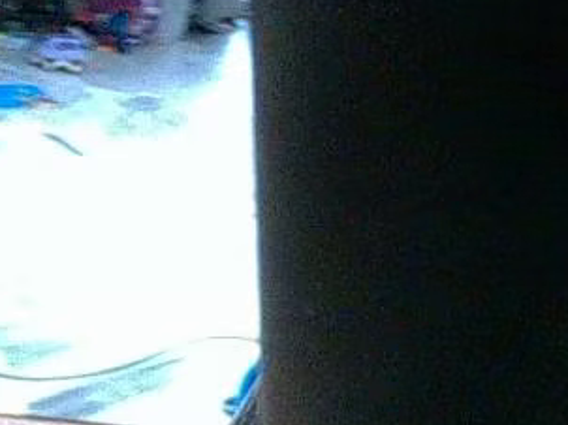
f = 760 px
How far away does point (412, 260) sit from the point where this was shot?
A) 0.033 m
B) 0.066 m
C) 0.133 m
B)
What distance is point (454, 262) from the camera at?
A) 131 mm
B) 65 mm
B)
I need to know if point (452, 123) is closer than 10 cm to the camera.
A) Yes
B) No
A)
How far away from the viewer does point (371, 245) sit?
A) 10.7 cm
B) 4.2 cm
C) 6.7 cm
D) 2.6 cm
C)
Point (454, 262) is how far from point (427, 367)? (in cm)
1.0 cm.
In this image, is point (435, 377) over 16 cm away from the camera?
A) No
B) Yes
A)
